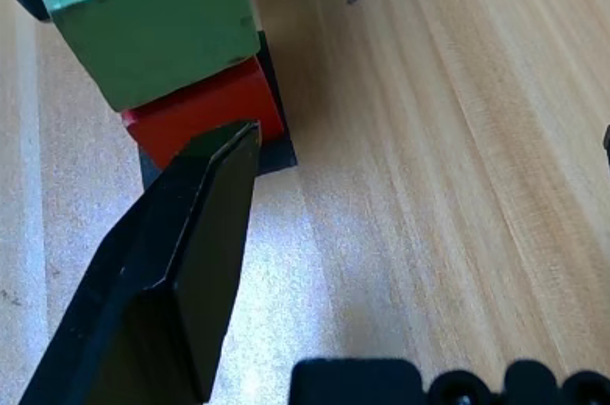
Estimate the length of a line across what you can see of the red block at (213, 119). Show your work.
Real size ≈ 4.0 cm
Endpoints: (141, 149), (274, 94)
Size in pixels = sqrt((274 - 141)^2 + (149 - 94)^2) = 144 px
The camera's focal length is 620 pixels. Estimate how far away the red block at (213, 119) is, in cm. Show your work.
Depth = focal length * real size / size in pixels = 620 * 4.0 / 144 = 17.2 cm
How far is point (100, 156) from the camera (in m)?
0.204
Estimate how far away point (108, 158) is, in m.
0.204
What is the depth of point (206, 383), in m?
0.093
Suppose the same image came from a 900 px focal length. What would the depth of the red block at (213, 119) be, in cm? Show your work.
Depth = focal length * real size / size in pixels = 900 * 4.0 / 144 = 25.0 cm
